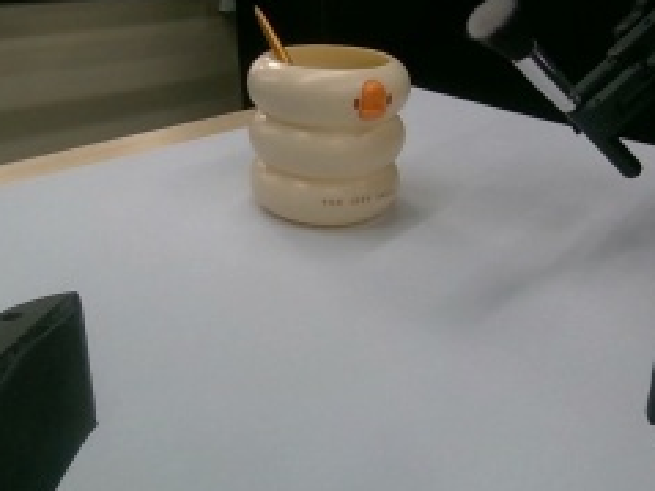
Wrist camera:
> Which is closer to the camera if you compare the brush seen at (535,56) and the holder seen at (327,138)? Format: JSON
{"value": "brush"}
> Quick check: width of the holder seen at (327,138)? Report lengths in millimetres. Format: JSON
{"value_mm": 96}
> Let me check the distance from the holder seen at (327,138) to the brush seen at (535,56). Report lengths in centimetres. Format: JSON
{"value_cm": 12.1}
